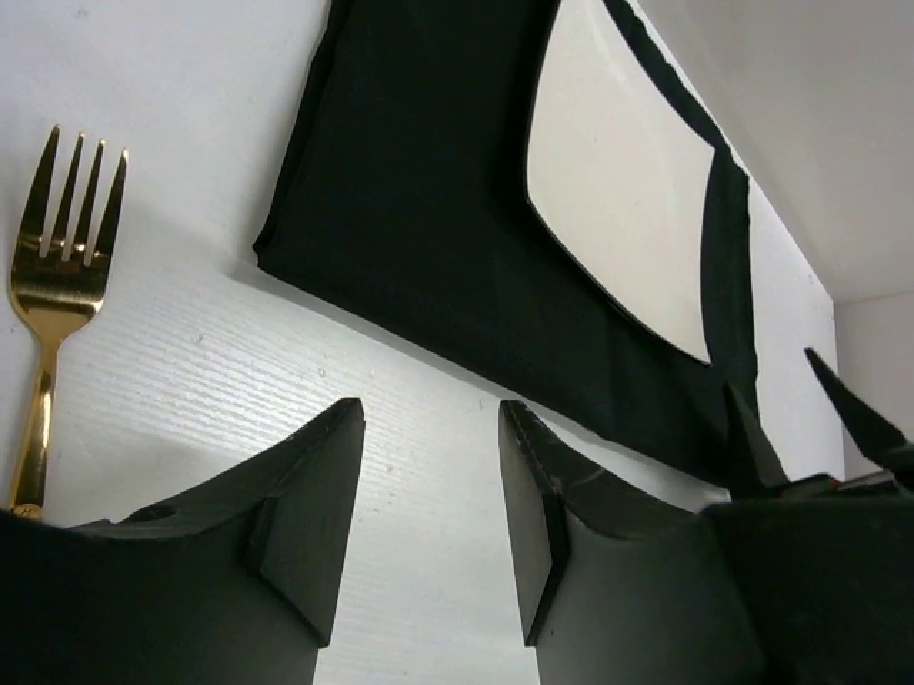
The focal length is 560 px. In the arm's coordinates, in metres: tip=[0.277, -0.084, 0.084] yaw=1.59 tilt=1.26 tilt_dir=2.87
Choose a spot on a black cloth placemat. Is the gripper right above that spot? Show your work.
Black cloth placemat: at (404, 221)
Spot straight below the gripper: (296, 436)
Gap right in the picture ≈ 0.035 m
Gap up in the picture ≈ 0.092 m
Picture right, in the arm's axes = (cos(yaw), sin(yaw)) = (cos(1.59), sin(1.59)) = (-0.019, 1.000)
Picture up, in the arm's axes = (-sin(yaw), cos(yaw)) = (-1.000, -0.019)
Move = gap right · picture right + gap up · picture up = 0.035 · (-0.019, 1.000) + 0.092 · (-1.000, -0.019) = (-0.093, 0.033) m
New position = tip + move = (0.277, -0.084) + (-0.093, 0.033) = (0.184, -0.051) m
Distance to move = √((-0.093)² + 0.033²) = 0.099 m
Lined up (within 0.02 m)? 0.099 ≥ 0.02, so no
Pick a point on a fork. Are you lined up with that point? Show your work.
Fork: at (59, 277)
Spot straight below the gripper: (296, 436)
Gap right in the picture ≈ -0.080 m
Gap up in the picture ≈ 0.041 m
Picture right, in the arm's axes = (cos(yaw), sin(yaw)) = (cos(1.59), sin(1.59)) = (-0.019, 1.000)
Picture up, in the arm's axes = (-sin(yaw), cos(yaw)) = (-1.000, -0.019)
Move = gap right · picture right + gap up · picture up = -0.080 · (-0.019, 1.000) + 0.041 · (-1.000, -0.019) = (-0.039, -0.081) m
New position = tip + move = (0.277, -0.084) + (-0.039, -0.081) = (0.238, -0.165) m
Distance to move = √((-0.039)² + (-0.081)²) = 0.090 m
Lined up (within 0.02 m)? 0.090 ≥ 0.02, so no
